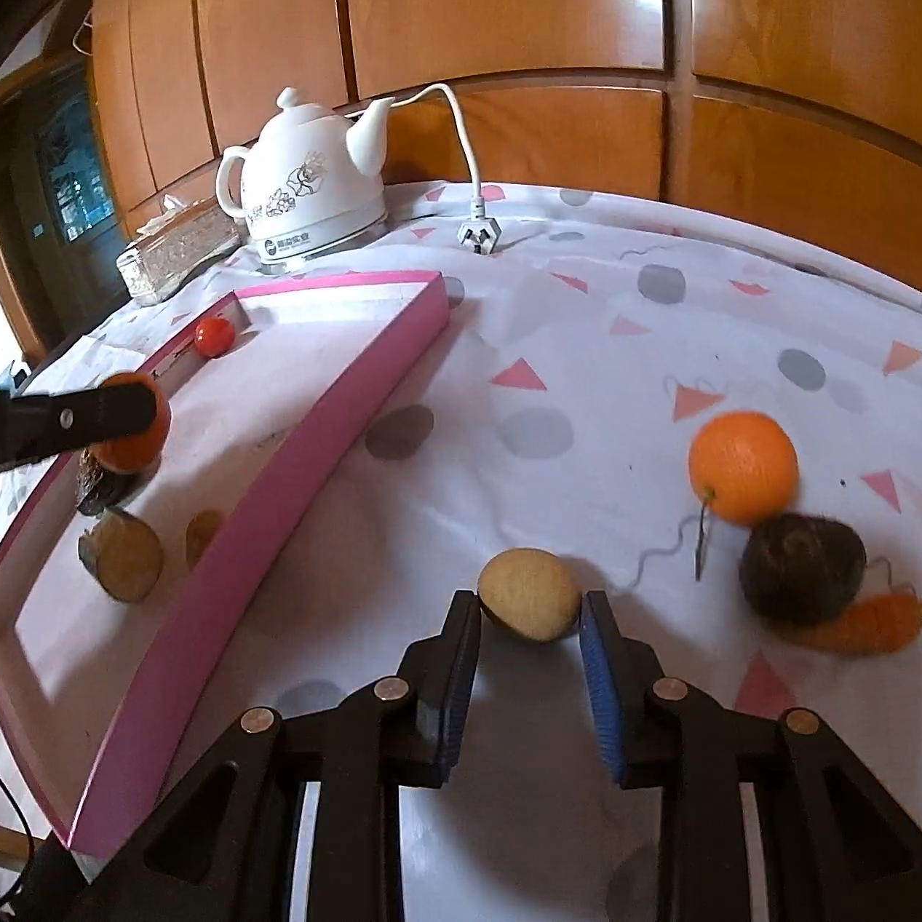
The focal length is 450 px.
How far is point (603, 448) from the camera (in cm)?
17.8
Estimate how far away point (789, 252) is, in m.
0.301
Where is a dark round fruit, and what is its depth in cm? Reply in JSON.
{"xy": [799, 566], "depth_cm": 11.3}
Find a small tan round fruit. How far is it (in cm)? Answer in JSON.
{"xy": [529, 584], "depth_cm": 11.6}
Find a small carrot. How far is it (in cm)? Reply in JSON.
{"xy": [867, 625], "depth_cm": 10.8}
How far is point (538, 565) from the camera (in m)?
0.120
